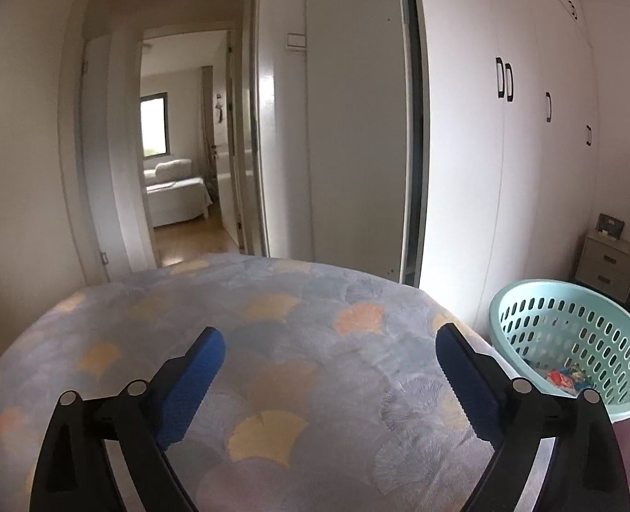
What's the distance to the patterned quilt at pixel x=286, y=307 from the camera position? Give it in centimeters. 29.0cm
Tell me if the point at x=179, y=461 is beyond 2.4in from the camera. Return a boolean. true
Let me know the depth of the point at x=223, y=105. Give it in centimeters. 212.4cm
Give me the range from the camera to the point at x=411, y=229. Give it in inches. 23.3in
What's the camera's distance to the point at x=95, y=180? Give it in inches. 62.5in
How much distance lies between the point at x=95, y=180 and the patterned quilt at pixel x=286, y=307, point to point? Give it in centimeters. 217.3cm
